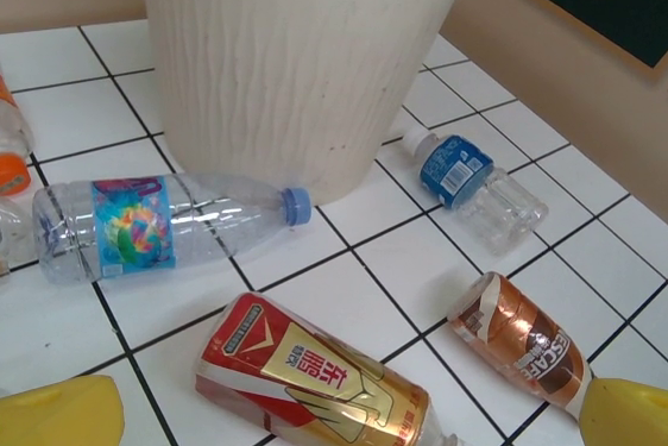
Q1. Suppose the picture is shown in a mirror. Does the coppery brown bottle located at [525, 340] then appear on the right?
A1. no

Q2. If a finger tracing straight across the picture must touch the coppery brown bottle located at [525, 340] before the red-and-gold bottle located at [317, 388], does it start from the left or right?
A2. right

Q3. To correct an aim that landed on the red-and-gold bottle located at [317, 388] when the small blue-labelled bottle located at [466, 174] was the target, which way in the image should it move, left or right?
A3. right

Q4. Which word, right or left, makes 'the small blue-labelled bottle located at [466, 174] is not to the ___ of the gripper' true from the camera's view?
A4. left

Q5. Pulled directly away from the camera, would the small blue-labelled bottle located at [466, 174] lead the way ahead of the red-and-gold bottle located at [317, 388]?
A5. yes

